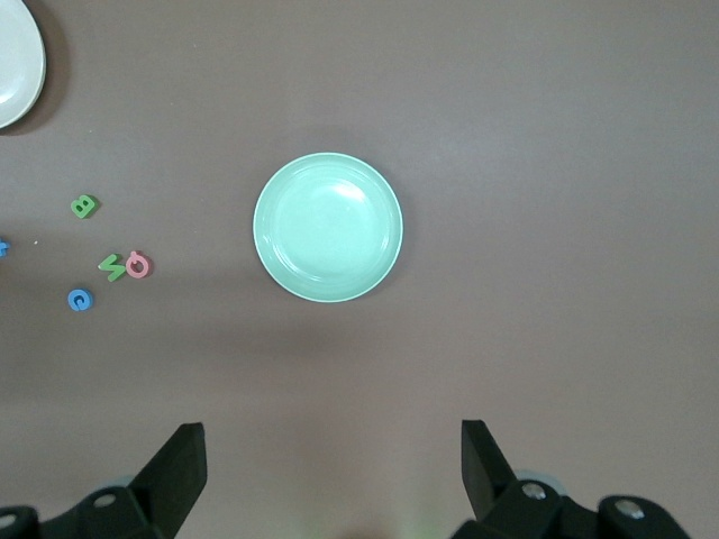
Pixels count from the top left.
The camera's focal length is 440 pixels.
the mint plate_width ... 198 mm
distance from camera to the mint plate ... 597 mm
